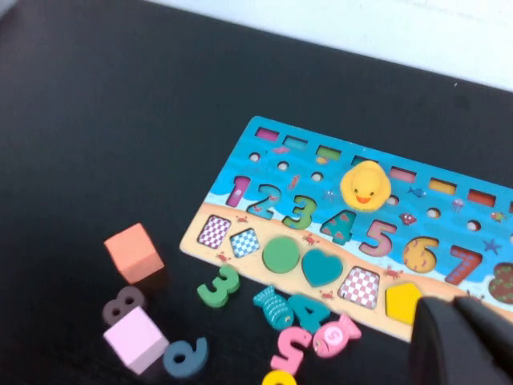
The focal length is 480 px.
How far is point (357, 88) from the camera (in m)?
0.58
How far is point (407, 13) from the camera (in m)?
0.55
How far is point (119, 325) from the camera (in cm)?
40.9
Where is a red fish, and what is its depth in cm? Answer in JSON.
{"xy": [406, 218], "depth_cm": 46.7}
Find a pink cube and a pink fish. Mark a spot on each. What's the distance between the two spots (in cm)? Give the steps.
Pink cube: pixel (136, 338), depth ≈ 40.2 cm
Pink fish: pixel (333, 334), depth ≈ 40.7 cm
Difference in the image plane ≈ 16.3 cm
Depth difference = 40.7 − 40.2 = 0.5 cm
Distance = √(difference in the image plane² + depth difference²) = √(16.3² + 0.5²) = 16.3 cm
